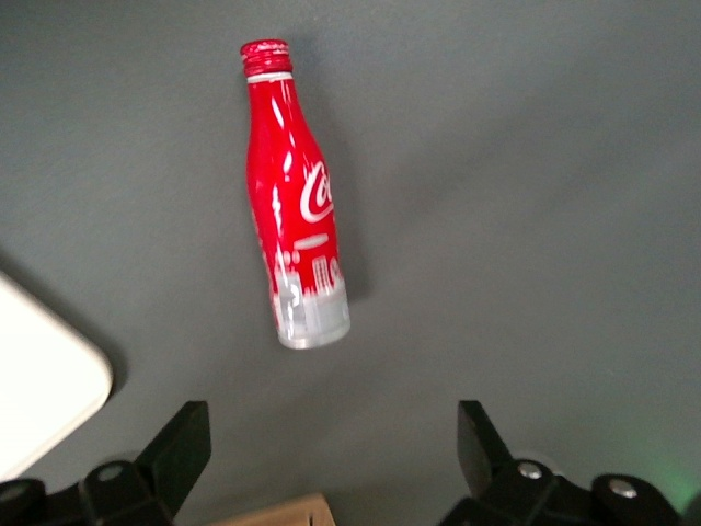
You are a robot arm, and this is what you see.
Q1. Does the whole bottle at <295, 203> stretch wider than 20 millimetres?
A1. yes

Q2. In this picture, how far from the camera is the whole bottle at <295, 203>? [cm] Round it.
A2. Approximately 24 centimetres.

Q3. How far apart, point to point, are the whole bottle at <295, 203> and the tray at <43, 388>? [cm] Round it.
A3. I'd say 24 centimetres.

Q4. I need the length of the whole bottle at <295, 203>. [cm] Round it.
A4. It's about 18 centimetres long.

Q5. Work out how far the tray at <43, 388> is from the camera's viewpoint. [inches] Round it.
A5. Roughly 12 inches.

